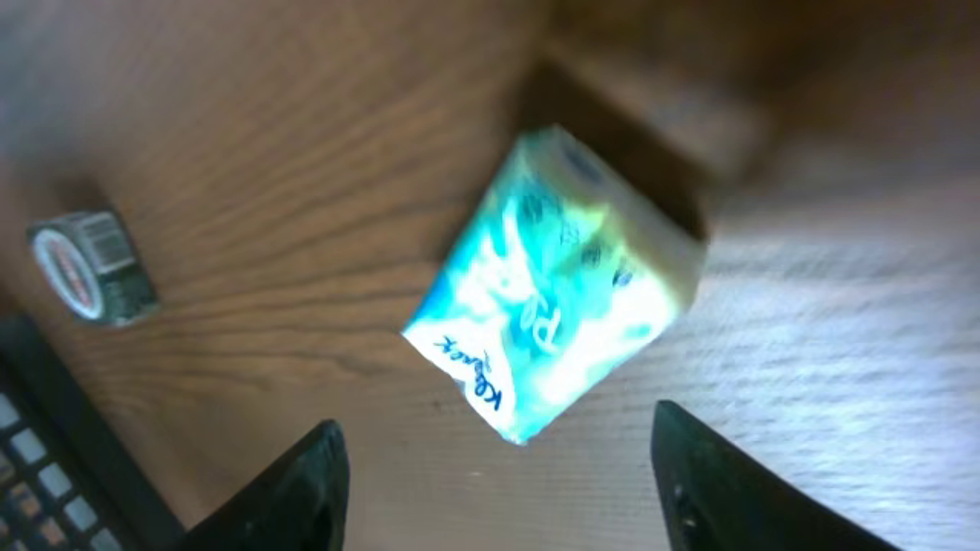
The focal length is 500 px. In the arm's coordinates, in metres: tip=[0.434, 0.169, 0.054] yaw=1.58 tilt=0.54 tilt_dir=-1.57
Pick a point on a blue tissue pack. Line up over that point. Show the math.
Blue tissue pack: pixel (550, 283)
Spot straight below the gripper: (548, 377)
Gap right in the image ≈ -0.001 m
Gap up in the image ≈ 0.024 m
Image right, in the arm's axes = (cos(yaw), sin(yaw)) = (cos(1.58), sin(1.58)) = (-0.009, 1.000)
Image up, in the arm's axes = (-sin(yaw), cos(yaw)) = (-1.000, -0.009)
Move = gap right · image right + gap up · image up = -0.001 · (-0.009, 1.000) + 0.024 · (-1.000, -0.009) = (-0.024, -0.001) m
Goal = tip + move = (0.434, 0.169) + (-0.024, -0.001) = (0.410, 0.168) m
Distance to move = √((-0.024)² + (-0.001)²) = 0.024 m
Lined up already (within 0.02 m)? 0.024 ≥ 0.02, so no
